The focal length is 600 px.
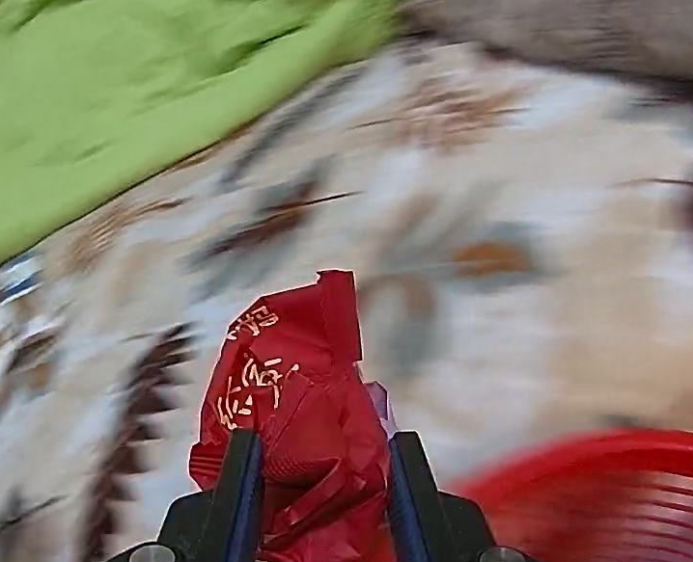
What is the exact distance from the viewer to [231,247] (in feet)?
1.533

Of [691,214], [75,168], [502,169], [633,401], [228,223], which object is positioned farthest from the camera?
[75,168]

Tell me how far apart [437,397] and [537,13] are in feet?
1.270

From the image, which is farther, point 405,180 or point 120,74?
point 120,74

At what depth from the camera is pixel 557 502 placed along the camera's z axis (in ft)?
0.730

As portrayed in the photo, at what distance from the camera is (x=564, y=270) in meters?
0.302

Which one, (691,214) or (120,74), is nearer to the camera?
(691,214)

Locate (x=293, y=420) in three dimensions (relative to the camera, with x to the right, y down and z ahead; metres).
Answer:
(-0.011, 0.029, 0.122)

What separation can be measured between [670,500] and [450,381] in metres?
0.120

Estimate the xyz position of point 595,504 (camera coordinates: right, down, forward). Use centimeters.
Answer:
(10.3, 9.1, 21.6)

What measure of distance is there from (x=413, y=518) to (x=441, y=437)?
0.174 m

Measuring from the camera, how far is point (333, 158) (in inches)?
20.31

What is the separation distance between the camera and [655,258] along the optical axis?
0.921 ft

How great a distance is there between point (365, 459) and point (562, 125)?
1.202 feet

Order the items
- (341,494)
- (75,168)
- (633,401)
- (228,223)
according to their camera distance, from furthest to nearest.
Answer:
(75,168) → (228,223) → (633,401) → (341,494)

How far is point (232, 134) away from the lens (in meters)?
0.670

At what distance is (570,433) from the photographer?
0.242 metres

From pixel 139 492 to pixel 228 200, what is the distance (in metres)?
0.308

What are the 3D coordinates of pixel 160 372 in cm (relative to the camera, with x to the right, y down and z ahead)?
(-12.0, 5.9, 36.7)

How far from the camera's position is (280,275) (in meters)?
0.406

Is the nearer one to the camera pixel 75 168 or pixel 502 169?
pixel 502 169

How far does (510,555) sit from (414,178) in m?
0.364

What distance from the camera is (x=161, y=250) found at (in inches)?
19.99
